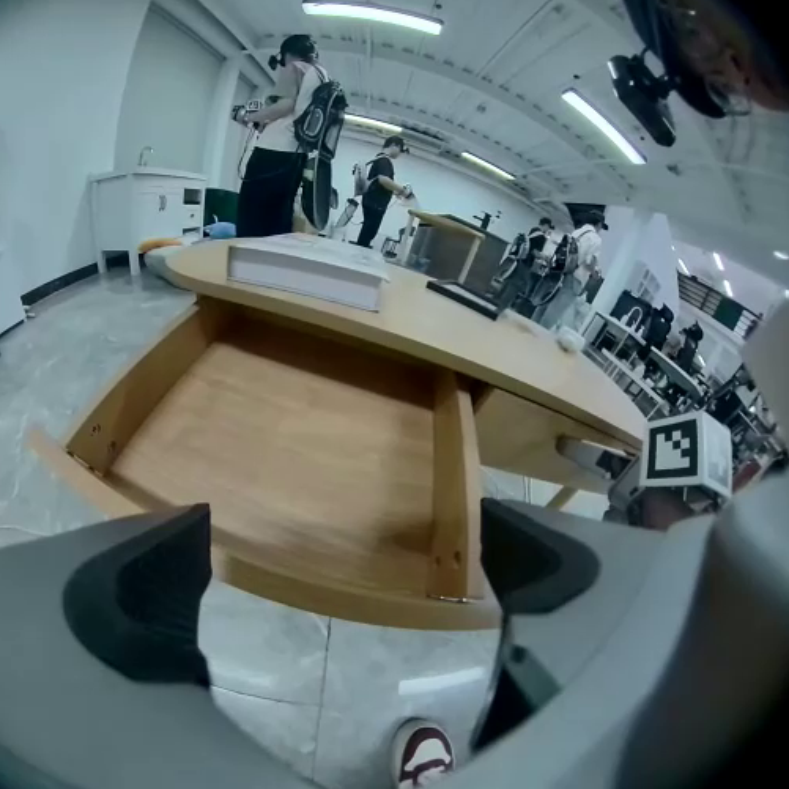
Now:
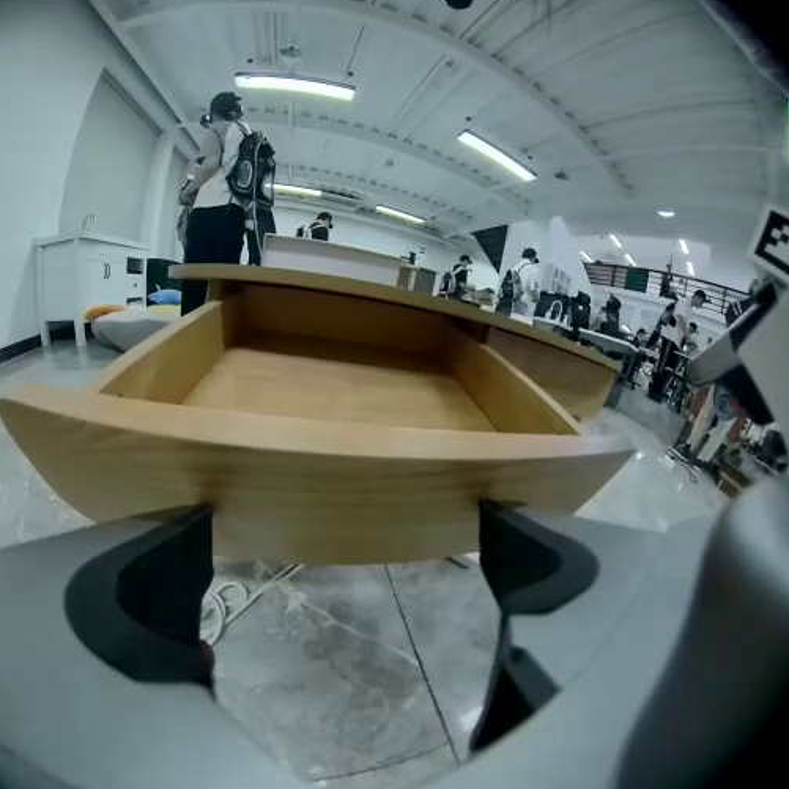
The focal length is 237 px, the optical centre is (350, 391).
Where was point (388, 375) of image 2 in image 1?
[353, 398]
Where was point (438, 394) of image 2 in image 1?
[398, 432]
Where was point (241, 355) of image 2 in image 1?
[220, 352]
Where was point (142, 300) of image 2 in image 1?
[198, 230]
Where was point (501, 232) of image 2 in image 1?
[597, 211]
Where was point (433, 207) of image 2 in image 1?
[527, 165]
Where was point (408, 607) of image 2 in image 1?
hidden
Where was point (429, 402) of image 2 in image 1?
[377, 443]
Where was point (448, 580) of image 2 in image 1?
hidden
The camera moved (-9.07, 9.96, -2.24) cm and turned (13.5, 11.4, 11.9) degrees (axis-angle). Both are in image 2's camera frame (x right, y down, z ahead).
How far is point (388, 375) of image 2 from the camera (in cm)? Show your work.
Match in image 1: (353, 398)
Lens distortion: small
Without the rotation = (353, 398) rotated by (-13.5, -11.4, -11.9) degrees = (312, 460)
Parallax in y = 460 − 375 = 85 px
Pixels from centre = 460 − 391 = 69 px
Depth = (focal length × move down − pixels from centre × move ahead) / parallax = (237 × 9.96 − 69 × (-2.24)) / 85 = (2360.52 − (-154.56)) / 85 = 2515.08 / 85 = 29.6 cm
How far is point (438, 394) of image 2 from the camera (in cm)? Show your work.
Match in image 1: (398, 432)
Lens distortion: small
Without the rotation = (398, 432) rotated by (-13.5, -11.4, -11.9) degrees = (366, 484)
Parallax in y = 484 − 394 = 90 px
Pixels from centre = 484 − 391 = 93 px
Depth = (focal length × move down − pixels from centre × move ahead) / parallax = (237 × 9.96 − 93 × (-2.24)) / 90 = (2360.52 − (-208.32)) / 90 = 2568.84 / 90 = 28.5 cm
